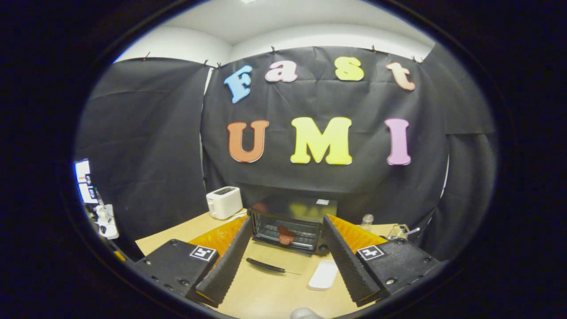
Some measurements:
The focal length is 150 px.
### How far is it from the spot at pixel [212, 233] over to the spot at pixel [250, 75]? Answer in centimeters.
Looks like 115.9 cm.

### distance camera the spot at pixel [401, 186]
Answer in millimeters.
Depth: 620 mm.

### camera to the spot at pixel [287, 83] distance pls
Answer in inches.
About 32.1 in from the camera.

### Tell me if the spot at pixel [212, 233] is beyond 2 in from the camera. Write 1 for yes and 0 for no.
1

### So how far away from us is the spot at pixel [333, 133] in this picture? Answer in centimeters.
76.2 cm from the camera.

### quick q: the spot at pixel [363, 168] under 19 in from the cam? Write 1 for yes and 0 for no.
0

